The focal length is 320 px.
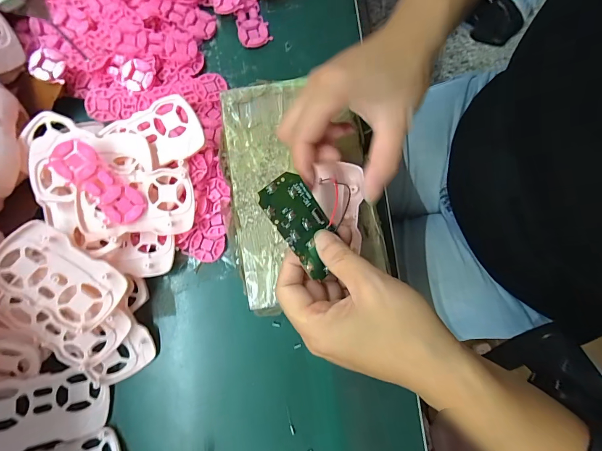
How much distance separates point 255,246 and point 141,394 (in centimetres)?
16.2

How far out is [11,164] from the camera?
253 mm

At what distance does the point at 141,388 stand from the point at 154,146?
21.0cm

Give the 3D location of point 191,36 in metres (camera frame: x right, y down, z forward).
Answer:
(-0.113, -0.194, 0.326)

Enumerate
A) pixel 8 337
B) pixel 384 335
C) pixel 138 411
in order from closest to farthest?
pixel 384 335, pixel 8 337, pixel 138 411

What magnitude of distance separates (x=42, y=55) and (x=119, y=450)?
14.07 inches

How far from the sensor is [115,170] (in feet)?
0.846

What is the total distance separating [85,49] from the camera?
298 millimetres

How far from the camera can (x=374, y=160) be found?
21.3 cm

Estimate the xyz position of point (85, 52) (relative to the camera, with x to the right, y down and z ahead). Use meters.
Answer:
(-0.201, -0.162, 0.297)

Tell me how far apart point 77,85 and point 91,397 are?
29.1cm

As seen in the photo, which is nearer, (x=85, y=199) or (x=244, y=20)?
(x=85, y=199)

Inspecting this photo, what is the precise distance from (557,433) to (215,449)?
243mm

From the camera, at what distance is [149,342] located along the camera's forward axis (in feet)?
0.900

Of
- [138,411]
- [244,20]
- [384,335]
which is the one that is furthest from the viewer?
[244,20]

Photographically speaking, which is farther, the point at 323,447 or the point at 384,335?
the point at 323,447

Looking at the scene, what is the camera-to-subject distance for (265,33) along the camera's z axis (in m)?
0.334

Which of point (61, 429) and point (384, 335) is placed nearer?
point (384, 335)

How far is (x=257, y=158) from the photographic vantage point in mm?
285

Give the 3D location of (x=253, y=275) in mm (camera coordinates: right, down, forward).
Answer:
(-40, 42, 266)

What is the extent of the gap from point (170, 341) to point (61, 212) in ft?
0.468

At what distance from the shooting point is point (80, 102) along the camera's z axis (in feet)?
1.048

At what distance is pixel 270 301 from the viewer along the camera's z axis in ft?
0.856
